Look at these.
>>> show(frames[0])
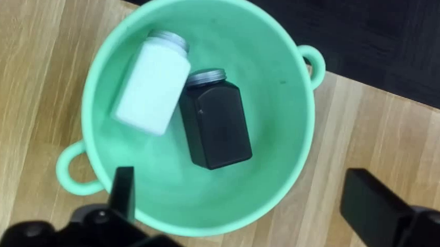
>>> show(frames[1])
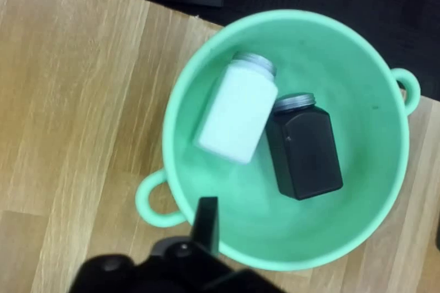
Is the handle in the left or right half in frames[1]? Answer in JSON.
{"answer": "right"}

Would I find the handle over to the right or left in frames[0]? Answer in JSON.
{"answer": "right"}

